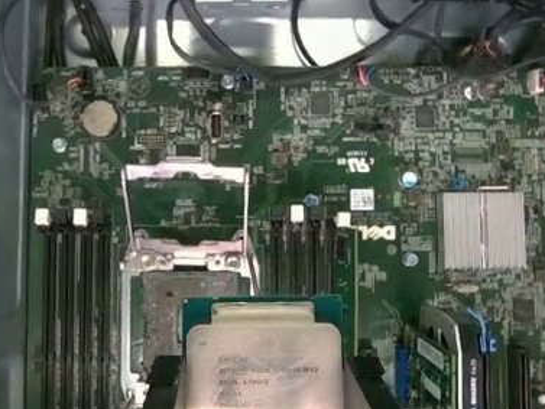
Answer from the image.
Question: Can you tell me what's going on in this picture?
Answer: A gripper is holding a processor over a green Dell computer motherboard, with an open metal socket frame, memory slots, a finned heat sink and cables around it.

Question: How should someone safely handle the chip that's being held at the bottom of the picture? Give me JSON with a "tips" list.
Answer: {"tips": ["Hold it only by its edges", "Don't touch the contacts underneath", "Ground yourself first to avoid static discharge", "Line it up with the socket and never force it in"]}

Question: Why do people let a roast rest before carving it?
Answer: Resting helps the meat hold on to its juices when it's sliced.

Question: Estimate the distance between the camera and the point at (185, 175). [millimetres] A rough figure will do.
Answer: About 316 millimeters.

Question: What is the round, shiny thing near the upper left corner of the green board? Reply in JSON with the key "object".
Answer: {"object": "coin cell battery"}

